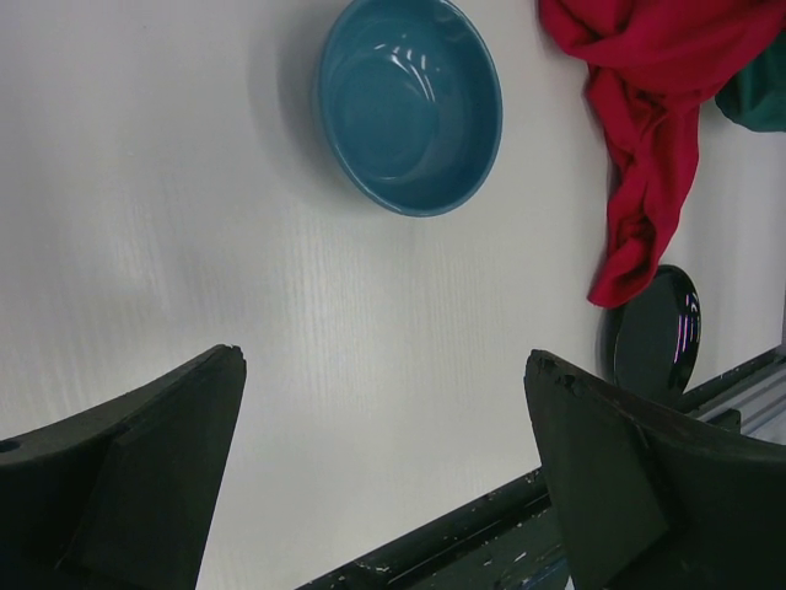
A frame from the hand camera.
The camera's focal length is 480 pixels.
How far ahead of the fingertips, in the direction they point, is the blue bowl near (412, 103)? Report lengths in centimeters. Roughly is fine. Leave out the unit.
19
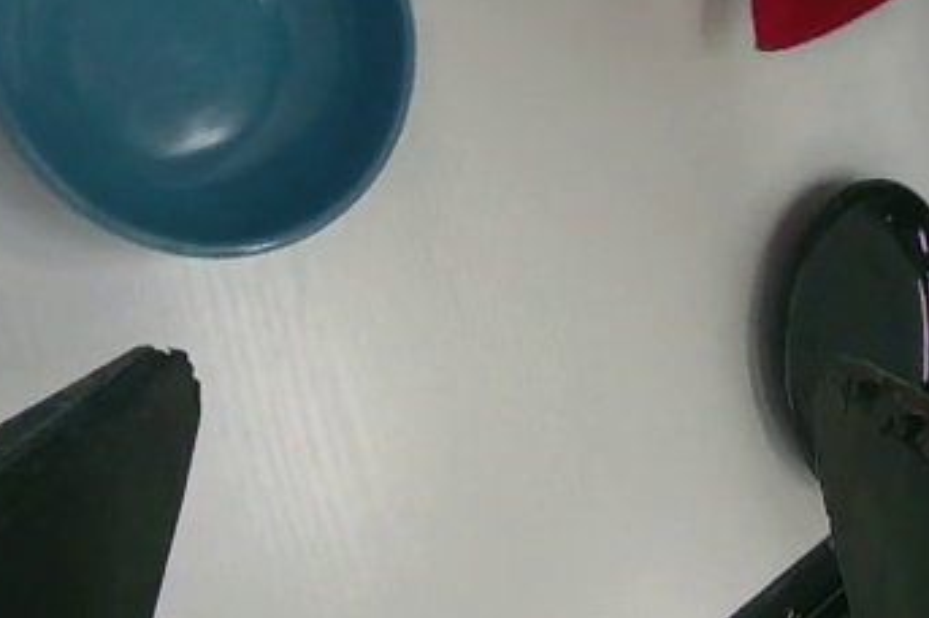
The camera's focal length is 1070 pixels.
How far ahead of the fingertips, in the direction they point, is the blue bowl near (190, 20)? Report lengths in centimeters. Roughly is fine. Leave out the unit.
16
